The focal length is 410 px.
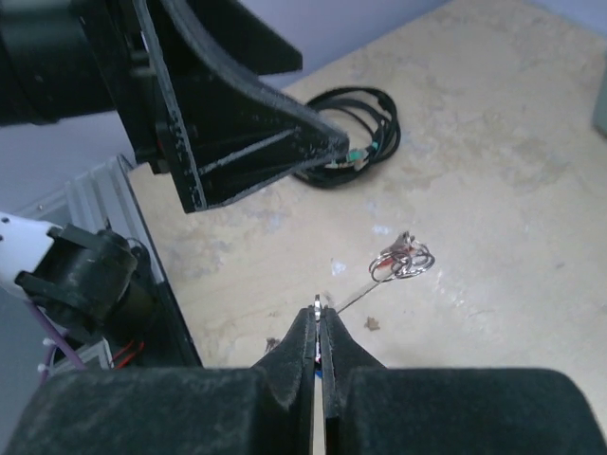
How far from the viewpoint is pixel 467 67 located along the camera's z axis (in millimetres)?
613

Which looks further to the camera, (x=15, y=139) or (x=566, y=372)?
(x=15, y=139)

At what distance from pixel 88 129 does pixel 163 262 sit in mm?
250

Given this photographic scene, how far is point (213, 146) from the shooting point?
18.1cm

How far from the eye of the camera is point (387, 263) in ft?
1.51

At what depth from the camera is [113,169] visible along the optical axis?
65.4 centimetres

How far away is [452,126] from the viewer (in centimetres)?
55.2

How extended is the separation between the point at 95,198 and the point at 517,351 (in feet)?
1.94

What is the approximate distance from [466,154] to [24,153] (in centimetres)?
61.1

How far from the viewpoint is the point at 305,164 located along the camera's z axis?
0.679 feet

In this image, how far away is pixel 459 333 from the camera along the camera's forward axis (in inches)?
15.66

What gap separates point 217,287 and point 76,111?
1.099 feet

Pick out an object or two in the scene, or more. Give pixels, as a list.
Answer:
- small rings (401,259)

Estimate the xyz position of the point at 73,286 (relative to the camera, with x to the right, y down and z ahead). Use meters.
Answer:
(-0.198, 0.051, 0.362)

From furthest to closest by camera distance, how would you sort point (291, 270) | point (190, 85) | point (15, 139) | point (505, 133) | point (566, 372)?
1. point (15, 139)
2. point (505, 133)
3. point (291, 270)
4. point (566, 372)
5. point (190, 85)

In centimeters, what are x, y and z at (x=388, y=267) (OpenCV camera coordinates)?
(9.5, 4.5, 45.6)

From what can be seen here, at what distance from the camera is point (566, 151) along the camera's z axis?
48.8 cm
